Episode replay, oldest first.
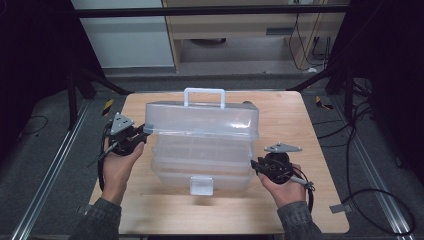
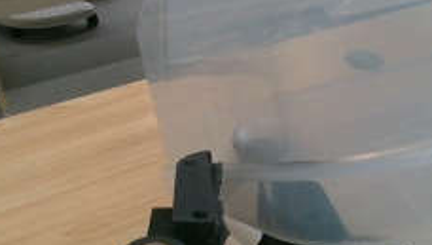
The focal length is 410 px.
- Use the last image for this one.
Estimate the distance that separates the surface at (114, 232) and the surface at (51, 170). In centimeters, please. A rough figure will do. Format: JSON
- {"answer_cm": 10}
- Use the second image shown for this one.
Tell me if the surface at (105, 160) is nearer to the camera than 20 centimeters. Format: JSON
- {"answer": false}
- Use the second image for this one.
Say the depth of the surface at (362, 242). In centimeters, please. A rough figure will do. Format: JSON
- {"answer_cm": 7}
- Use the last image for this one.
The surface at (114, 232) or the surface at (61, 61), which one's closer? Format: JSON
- {"answer": "surface at (114, 232)"}
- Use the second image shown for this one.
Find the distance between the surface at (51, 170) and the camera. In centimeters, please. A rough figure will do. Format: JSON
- {"answer_cm": 37}
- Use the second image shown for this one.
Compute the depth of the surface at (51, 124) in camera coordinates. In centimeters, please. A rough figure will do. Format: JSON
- {"answer_cm": 42}
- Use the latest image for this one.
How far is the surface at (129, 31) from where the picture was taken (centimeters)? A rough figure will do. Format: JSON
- {"answer_cm": 185}
